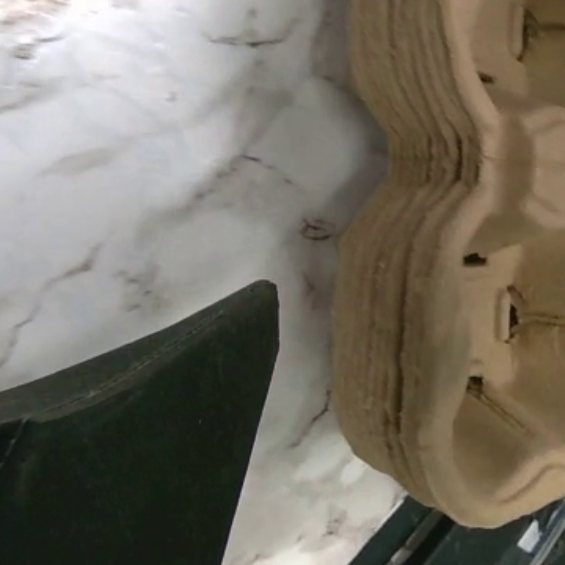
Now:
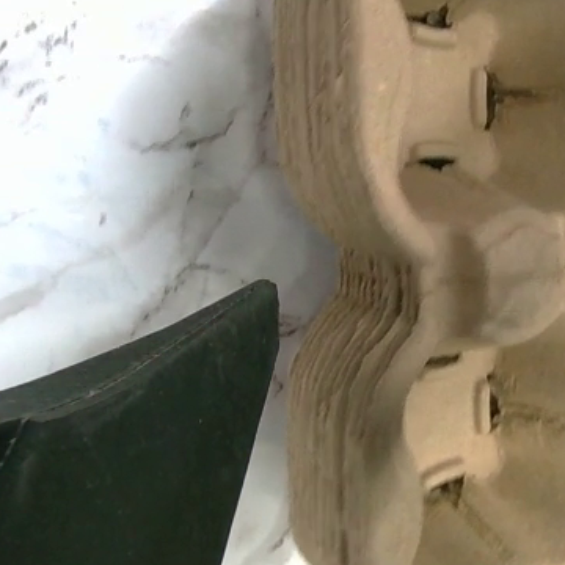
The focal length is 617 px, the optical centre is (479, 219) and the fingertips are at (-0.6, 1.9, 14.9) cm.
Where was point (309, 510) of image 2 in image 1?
[359, 368]
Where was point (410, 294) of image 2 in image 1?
[470, 161]
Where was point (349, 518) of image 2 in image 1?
[407, 358]
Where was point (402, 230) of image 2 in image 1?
[472, 94]
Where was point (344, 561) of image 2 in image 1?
[398, 400]
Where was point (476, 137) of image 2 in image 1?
[512, 64]
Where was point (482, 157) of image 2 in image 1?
[516, 83]
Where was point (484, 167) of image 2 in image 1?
[518, 91]
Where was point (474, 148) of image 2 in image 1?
[510, 74]
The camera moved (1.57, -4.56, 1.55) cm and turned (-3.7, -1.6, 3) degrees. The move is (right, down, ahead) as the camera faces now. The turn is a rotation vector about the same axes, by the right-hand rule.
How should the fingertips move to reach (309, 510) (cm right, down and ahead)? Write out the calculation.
Same point in image 1: (359, 368)
Lens distortion: small
Without the rotation = (359, 368) rotated by (3.7, 1.6, -3) degrees = (385, 331)
Parallax in y = 331 - 510 = -179 px
Pixels from centre = 331 - 219 = 112 px
Depth = (focal length * move down - pixels from centre * move ahead) / parallax = (617 * (-4.56) - 112 * 1.55) / (-179) = (-2813.52 - 173.6) / (-179) = -2987.12 / (-179) = 16.7 cm
Right of the camera = (x - centre x) * depth / focal length = (309 - 479) * 16.7 / 617 = -4.6 cm
Down from the camera = (y - centre y) * depth / focal length = (510 - 219) * 16.7 / 617 = 7.9 cm
From the fingertips = (right, down, depth) - fingertips = (-4.6, 7.9, 16.7) - (-0.6, 1.9, 14.9) = (-4.0, 6.0, 1.8) cm
Between the fingers? no
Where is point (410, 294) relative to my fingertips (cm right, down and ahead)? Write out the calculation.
Same point in image 1: (470, 161)
Lens distortion: small
Without the rotation = (470, 161) rotated by (3.7, 1.6, -3) degrees = (483, 121)
Parallax in y = 121 - 294 = -173 px
Pixels from centre = 121 - 219 = -98 px
Depth = (focal length * move down - pixels from centre * move ahead) / parallax = (617 * (-4.56) - (-98) * 1.55) / (-173) = (-2813.52 - (-151.9)) / (-173) = -2661.62 / (-173) = 15.4 cm
Right of the camera = (x - centre x) * depth / focal length = (410 - 479) * 15.4 / 617 = -1.7 cm
Down from the camera = (y - centre y) * depth / focal length = (294 - 219) * 15.4 / 617 = 1.9 cm
From the fingertips = (right, down, depth) - fingertips = (-1.7, 1.9, 15.4) - (-0.6, 1.9, 14.9) = (-1.1, 0.0, 0.5) cm
Between the fingers? yes
